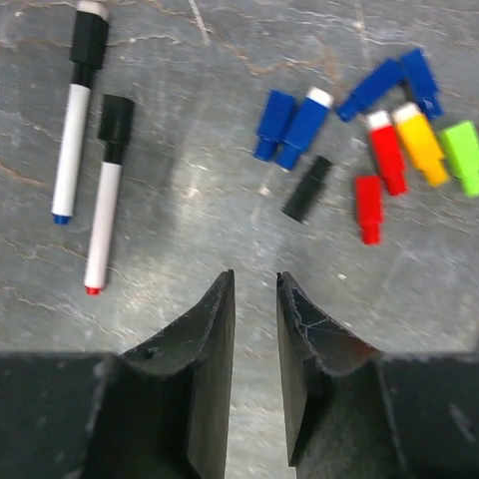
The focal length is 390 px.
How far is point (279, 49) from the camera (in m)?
0.194
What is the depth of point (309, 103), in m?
0.184
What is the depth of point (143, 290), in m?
0.213
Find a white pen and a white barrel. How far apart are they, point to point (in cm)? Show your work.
White pen: at (115, 130), depth ≈ 19.3 cm
White barrel: at (111, 172), depth ≈ 19.8 cm
Difference across the image ≈ 2.0 cm
Depth difference = 19.8 − 19.3 = 0.5 cm
Total distance = √(difference across the image² + depth difference²) = √(2.0² + 0.5²) = 2.1 cm
